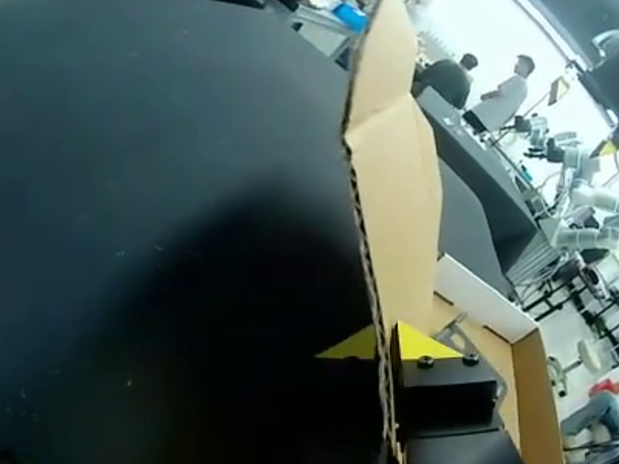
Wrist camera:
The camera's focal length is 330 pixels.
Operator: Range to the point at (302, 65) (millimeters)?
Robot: Approx. 512 mm
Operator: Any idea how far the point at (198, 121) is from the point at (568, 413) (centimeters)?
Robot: Approx. 298.8 cm
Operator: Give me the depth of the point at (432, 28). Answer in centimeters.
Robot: Approx. 364.7 cm
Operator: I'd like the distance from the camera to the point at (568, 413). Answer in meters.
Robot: Approx. 1.696 m
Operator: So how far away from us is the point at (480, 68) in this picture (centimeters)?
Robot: Approx. 363.4 cm
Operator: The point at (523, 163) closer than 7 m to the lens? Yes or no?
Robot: Yes
